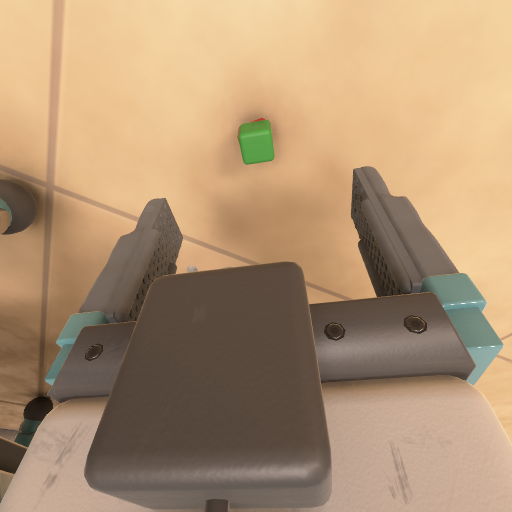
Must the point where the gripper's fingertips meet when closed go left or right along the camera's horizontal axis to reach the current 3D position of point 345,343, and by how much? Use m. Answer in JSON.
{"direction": "right", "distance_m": 0.018}

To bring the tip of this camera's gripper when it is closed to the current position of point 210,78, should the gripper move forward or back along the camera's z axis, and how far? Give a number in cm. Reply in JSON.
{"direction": "forward", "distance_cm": 4.8}

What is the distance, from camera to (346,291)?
35.9cm

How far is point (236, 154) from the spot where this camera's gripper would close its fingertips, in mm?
104

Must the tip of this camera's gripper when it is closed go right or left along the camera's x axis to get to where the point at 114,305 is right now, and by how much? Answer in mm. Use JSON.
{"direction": "left", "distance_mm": 51}

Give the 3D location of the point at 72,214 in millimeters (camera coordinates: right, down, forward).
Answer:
(-178, -40, 283)

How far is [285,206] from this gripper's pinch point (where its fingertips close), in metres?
0.124

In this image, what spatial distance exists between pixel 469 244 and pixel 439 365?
12.28 inches

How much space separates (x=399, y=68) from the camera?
19.9 cm

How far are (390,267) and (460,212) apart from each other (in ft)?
0.796

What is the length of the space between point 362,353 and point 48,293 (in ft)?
1.361

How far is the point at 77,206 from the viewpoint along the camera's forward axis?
0.277 m

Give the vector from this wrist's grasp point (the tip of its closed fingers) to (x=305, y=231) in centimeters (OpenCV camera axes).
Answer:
(4.8, 0.2, 14.0)

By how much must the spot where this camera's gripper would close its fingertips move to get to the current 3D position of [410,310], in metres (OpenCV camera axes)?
(0.034, 0.039, -0.088)

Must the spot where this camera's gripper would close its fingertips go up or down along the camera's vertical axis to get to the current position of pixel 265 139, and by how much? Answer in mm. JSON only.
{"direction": "up", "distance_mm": 49}

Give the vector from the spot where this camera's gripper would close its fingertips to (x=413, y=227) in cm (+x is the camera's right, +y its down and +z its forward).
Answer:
(5.3, 1.7, -5.3)

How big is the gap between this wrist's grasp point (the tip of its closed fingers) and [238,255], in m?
0.166

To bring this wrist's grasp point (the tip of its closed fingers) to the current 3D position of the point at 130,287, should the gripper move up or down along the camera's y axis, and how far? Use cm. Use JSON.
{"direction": "down", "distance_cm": 3.8}

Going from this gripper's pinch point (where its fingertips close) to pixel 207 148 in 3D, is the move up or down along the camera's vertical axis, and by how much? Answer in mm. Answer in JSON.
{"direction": "up", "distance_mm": 61}

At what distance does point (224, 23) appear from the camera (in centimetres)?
18.4
